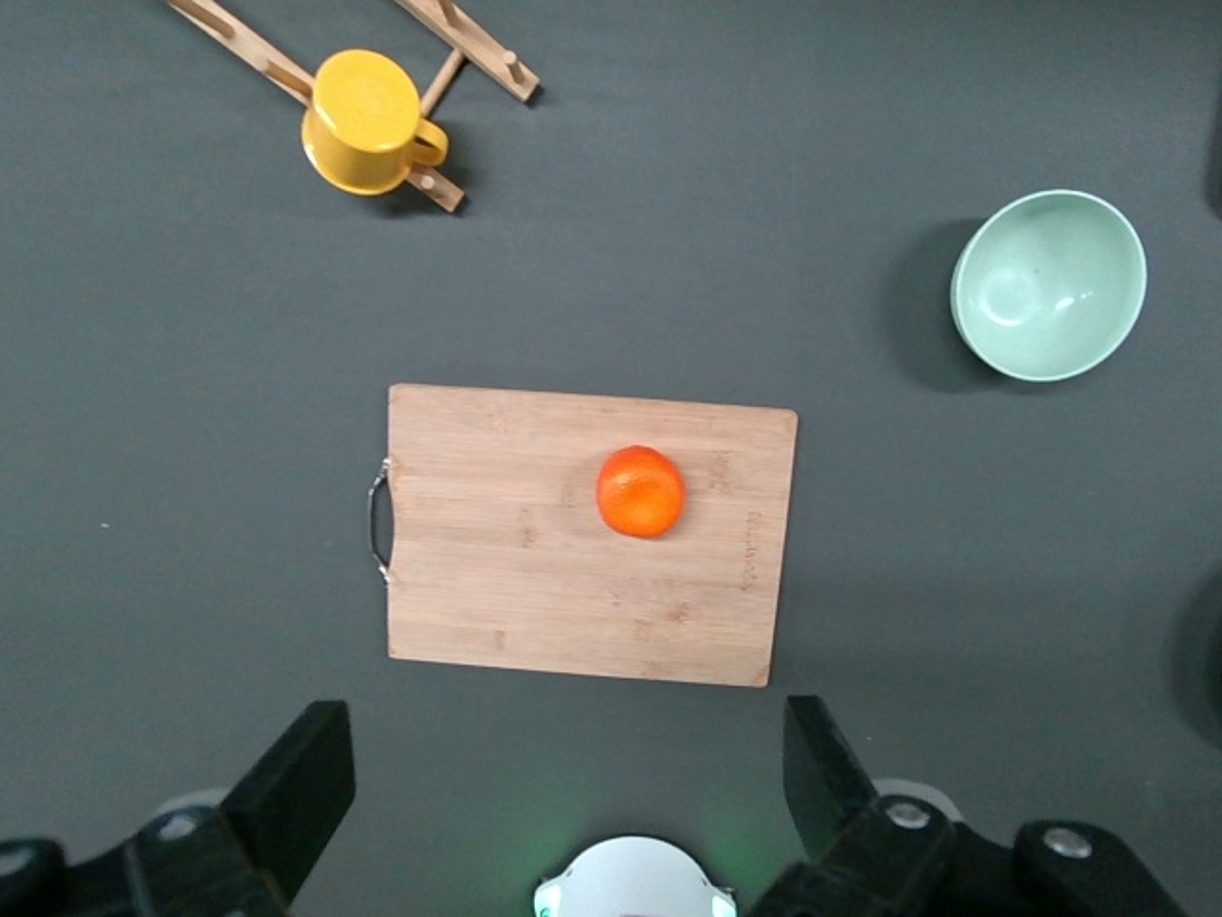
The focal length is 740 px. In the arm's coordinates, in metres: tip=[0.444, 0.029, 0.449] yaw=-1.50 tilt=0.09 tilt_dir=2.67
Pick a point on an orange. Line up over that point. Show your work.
Orange: pixel (638, 488)
Spot straight below the gripper: (626, 464)
Offset right in the picture ≈ 0.009 m
Offset up in the picture ≈ -0.016 m
Picture right, in the arm's axes = (cos(yaw), sin(yaw)) = (cos(-1.50), sin(-1.50)) = (0.071, -0.997)
Picture up, in the arm's axes = (-sin(yaw), cos(yaw)) = (0.997, 0.071)
Move = offset right × picture right + offset up × picture up = 0.009 × (0.071, -0.997) + (-0.016) × (0.997, 0.071) = (-0.015, -0.010) m
Target = tip + move = (0.444, 0.029) + (-0.015, -0.010) = (0.429, 0.019) m
Length of the move = √((-0.015)² + (-0.010)²) = 0.018 m
Already lined up (within 0.02 m)? 0.018 < 0.02, so yes
